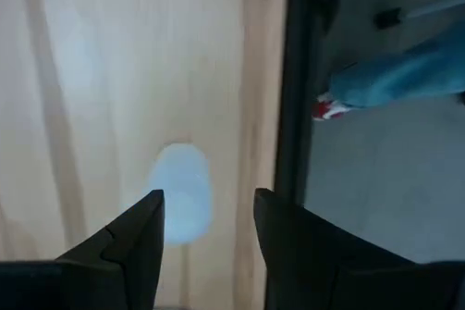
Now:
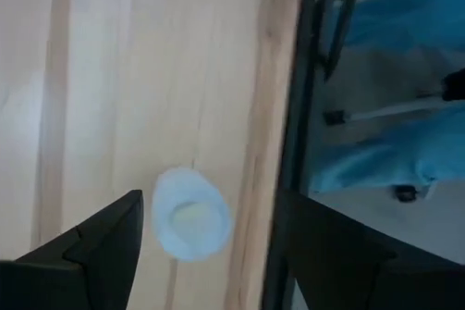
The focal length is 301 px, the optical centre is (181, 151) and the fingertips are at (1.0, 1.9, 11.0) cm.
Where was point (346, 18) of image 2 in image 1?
out of view
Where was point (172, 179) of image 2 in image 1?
[170, 158]
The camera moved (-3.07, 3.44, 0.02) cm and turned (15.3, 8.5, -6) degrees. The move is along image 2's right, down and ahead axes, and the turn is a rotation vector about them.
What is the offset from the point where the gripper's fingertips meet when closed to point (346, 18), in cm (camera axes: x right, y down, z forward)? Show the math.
Same point in image 1: out of view, so can't triangulate
Estimated depth ≈ 15.7 cm
Right of the camera = (x - centre x) × depth / focal length = (346 - 181) × 15.7 / 301 = 8.6 cm
Down from the camera = (y - centre y) × depth / focal length = (18 - 151) × 15.7 / 301 = -6.9 cm
From the fingertips = (right, down, depth) - fingertips = (8.6, -6.9, 15.7) - (1.0, 1.9, 11.0) = (7.6, -8.8, 4.7) cm
If I closed now, would that point be between the fingertips? no
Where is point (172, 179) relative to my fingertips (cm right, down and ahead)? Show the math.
Same point in image 1: (170, 158)
Lens distortion: small
With the camera's turn undone = (170, 158) rotated by (-15.3, -8.5, 6) degrees = (118, 238)
Shift in y = 238 - 179 = 59 px
Pixels from centre = 238 - 151 = 87 px
Depth = (focal length × move down - pixels from centre × move ahead) / shift = (301 × 3.44 - 87 × 0.02) / 59 = (1035.44 - 1.74) / 59 = 1033.7 / 59 = 17.5 cm
Right of the camera = (x - centre x) × depth / focal length = (172 - 181) × 17.5 / 301 = -0.5 cm
Down from the camera = (y - centre y) × depth / focal length = (179 - 151) × 17.5 / 301 = 1.6 cm
From the fingertips = (right, down, depth) - fingertips = (-0.5, 1.6, 17.5) - (1.0, 1.9, 11.0) = (-1.5, -0.3, 6.5) cm
If I closed now, would that point be between the fingertips? no
